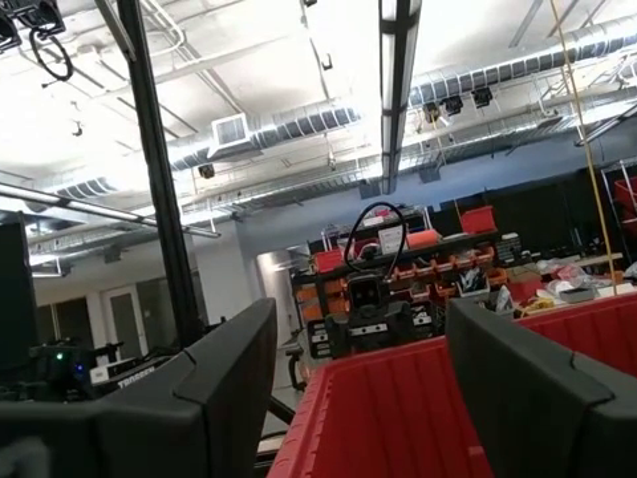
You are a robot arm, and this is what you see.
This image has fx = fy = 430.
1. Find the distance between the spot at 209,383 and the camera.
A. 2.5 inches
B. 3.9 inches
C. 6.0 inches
A
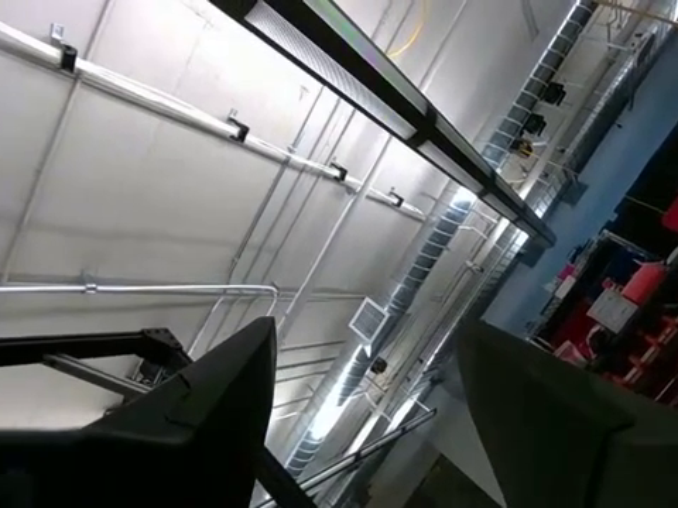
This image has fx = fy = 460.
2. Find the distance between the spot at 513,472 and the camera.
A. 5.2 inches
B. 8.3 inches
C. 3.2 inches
C
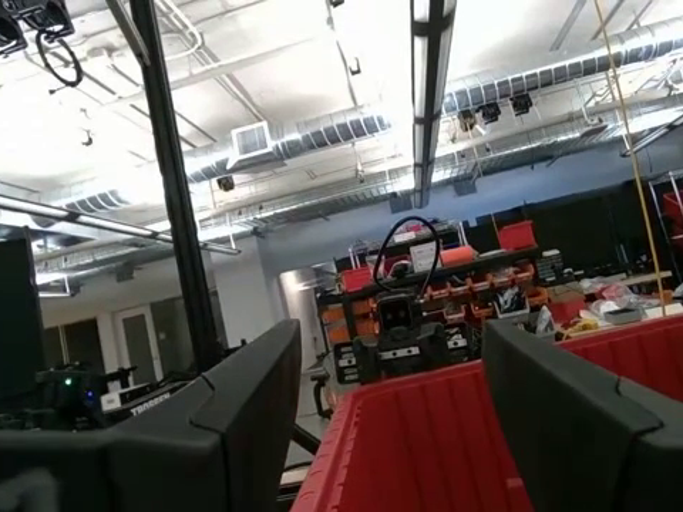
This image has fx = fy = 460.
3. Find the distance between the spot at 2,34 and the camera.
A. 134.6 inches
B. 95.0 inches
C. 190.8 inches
B
